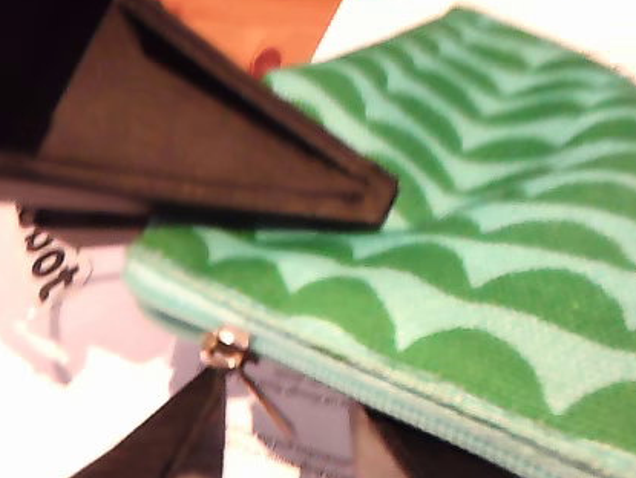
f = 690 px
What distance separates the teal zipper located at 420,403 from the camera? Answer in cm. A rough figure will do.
~10 cm

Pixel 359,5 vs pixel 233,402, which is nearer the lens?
Pixel 233,402

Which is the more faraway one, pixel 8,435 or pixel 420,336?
Pixel 8,435

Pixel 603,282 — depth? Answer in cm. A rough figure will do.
~11 cm

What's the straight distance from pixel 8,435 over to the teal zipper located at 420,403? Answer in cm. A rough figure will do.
~20 cm

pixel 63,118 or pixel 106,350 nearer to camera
Pixel 63,118

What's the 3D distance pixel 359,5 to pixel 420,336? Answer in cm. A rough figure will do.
~26 cm

